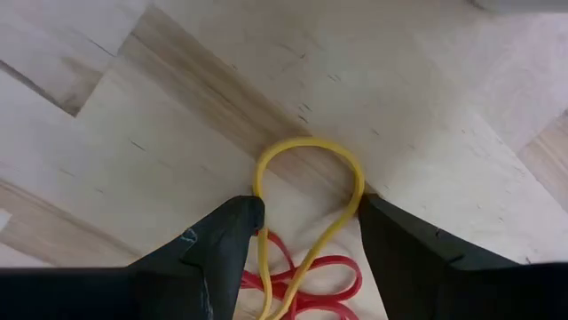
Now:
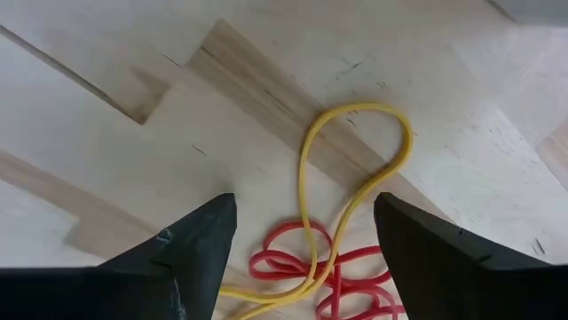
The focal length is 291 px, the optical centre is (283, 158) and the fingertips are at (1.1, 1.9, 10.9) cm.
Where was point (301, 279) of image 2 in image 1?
[261, 294]
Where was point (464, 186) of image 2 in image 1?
[438, 194]
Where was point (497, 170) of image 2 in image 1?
[474, 177]
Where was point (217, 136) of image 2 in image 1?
[157, 131]
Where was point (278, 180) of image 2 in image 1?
[231, 185]
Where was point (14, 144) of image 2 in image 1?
out of view
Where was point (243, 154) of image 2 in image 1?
[188, 153]
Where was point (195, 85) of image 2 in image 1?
[129, 75]
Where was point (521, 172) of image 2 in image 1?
[502, 181]
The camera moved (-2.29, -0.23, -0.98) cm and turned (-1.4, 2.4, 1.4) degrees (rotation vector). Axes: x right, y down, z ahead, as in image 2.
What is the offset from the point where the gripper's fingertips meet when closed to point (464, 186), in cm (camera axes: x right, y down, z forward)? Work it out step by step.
Match in image 1: (438, 194)
Lens distortion: small
Corrected for the turn = (438, 194) rotated by (1.4, -2.4, -1.4) degrees = (423, 183)
Disparity in x = 423 - 464 = -41 px
Pixels from centre = 423 - 283 = 140 px
Depth = (focal length * move right - pixels from centre * move ahead) / disparity = (291 * (-2.29) - 140 * (-0.98)) / (-41) = (-666.39 - (-137.2)) / (-41) = -529.19 / (-41) = 12.9 cm
Right of the camera = (x - centre x) * depth / focal length = (464 - 283) * 12.9 / 291 = 8.0 cm
Down from the camera = (y - centre y) * depth / focal length = (186 - 158) * 12.9 / 291 = 1.2 cm
From the fingertips = (right, down, depth) - fingertips = (8.0, 1.2, 12.9) - (1.1, 1.9, 10.9) = (6.9, -0.7, 2.0) cm
Would the fingertips close on that exact spot? no
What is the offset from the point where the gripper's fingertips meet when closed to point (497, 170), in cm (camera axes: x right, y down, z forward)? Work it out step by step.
Match in image 1: (474, 177)
Lens distortion: small
Corrected for the turn = (474, 177) rotated by (1.4, -2.4, -1.4) degrees = (457, 165)
Disparity in x = 457 - 497 = -40 px
Pixels from centre = 457 - 283 = 174 px
Depth = (focal length * move right - pixels from centre * move ahead) / disparity = (291 * (-2.29) - 174 * (-0.98)) / (-40) = (-666.39 - (-170.52)) / (-40) = -495.87 / (-40) = 12.4 cm
Right of the camera ≈ 9.3 cm
Down from the camera ≈ 0.5 cm
From the fingertips = (right, down, depth) - fingertips = (9.3, 0.5, 12.4) - (1.1, 1.9, 10.9) = (8.2, -1.4, 1.5) cm
Would the fingertips close on that exact spot? no
